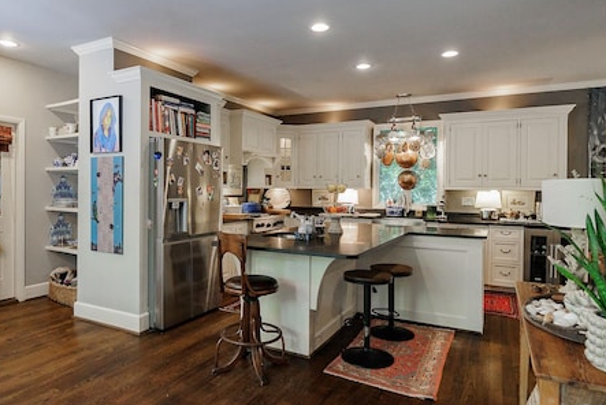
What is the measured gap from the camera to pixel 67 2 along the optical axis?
9.39 ft

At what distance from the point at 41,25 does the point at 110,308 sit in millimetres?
2613

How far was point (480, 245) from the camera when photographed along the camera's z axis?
12.6 feet

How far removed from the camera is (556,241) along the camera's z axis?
17.9 feet

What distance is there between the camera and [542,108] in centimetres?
560

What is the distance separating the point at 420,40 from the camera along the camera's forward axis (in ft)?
12.7

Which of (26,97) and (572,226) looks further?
(26,97)

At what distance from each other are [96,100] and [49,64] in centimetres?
123

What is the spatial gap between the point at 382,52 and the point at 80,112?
311 centimetres

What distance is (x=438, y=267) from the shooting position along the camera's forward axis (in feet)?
13.3

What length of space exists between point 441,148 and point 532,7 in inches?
126

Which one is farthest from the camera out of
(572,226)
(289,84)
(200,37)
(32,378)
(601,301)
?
(289,84)

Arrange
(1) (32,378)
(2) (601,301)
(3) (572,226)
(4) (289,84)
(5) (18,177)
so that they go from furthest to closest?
(4) (289,84)
(5) (18,177)
(1) (32,378)
(3) (572,226)
(2) (601,301)

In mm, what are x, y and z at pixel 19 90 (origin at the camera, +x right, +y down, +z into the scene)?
(-3195, -1258, 4347)

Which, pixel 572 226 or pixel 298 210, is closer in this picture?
pixel 572 226

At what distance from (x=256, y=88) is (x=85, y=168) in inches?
104

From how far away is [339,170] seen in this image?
6.77 metres

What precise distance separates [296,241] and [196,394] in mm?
1312

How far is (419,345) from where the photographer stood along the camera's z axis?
3560 mm

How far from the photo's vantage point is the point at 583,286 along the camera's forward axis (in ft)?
4.90

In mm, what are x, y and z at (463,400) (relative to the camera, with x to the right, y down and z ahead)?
(978, 1220, 2704)

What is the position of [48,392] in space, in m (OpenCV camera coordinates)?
(-1.63, 1.21, 2.56)

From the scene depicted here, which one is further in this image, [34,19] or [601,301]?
[34,19]
